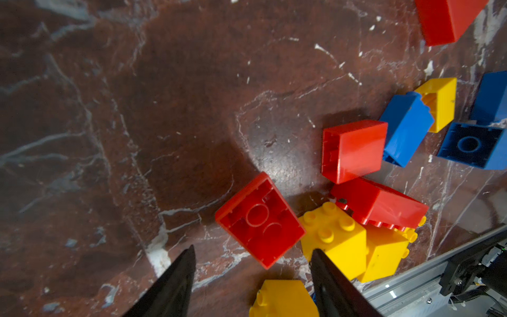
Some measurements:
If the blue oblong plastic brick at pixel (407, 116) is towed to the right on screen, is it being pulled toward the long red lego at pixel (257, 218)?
no
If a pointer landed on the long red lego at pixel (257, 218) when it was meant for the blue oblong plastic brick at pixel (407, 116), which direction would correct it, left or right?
right
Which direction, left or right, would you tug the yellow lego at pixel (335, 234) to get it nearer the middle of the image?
left
